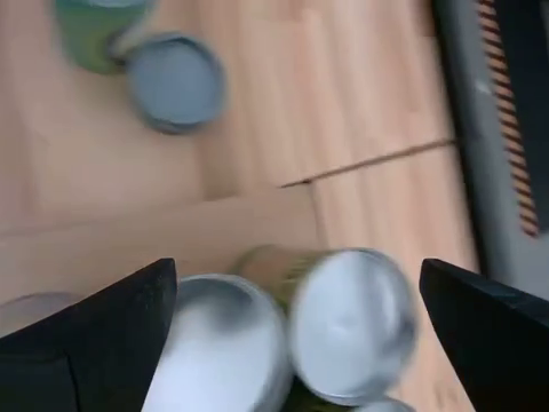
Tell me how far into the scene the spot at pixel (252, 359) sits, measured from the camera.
Maybe 14.7 centimetres.
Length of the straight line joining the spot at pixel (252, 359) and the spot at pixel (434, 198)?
Just about 30.3 centimetres.
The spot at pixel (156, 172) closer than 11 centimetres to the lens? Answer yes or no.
no
